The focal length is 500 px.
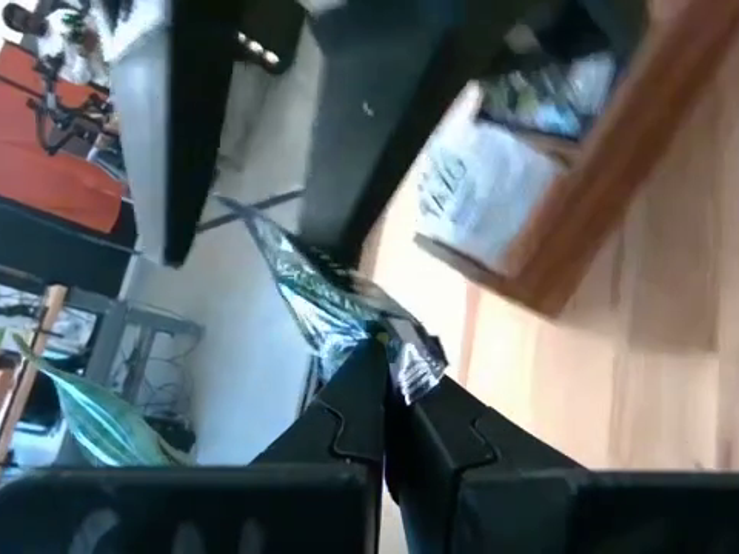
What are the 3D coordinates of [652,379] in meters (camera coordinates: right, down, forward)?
(0.133, 0.048, 0.239)

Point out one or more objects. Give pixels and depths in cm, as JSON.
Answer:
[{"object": "crinkled green-and-silver tea sachet", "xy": [330, 293], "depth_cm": 10.2}]

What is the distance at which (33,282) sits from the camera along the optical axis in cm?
340.9

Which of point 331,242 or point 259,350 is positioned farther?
point 259,350

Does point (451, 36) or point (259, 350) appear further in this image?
point (259, 350)

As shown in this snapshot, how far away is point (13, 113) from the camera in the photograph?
3.24m

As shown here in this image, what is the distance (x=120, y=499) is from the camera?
0.110ft

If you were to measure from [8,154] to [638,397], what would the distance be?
161.58 inches

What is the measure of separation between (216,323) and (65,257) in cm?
145.3

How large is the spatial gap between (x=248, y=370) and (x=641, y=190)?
2455mm

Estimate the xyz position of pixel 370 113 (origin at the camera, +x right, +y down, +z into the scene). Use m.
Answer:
(0.000, -0.033, 0.100)

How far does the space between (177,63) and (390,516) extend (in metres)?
0.30

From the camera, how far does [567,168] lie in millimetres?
264

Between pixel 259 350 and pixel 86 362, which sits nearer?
pixel 259 350

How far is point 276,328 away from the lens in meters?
2.47

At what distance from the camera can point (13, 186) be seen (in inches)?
130.80

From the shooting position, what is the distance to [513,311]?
1.022 ft

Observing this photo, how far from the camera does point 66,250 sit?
357.8cm
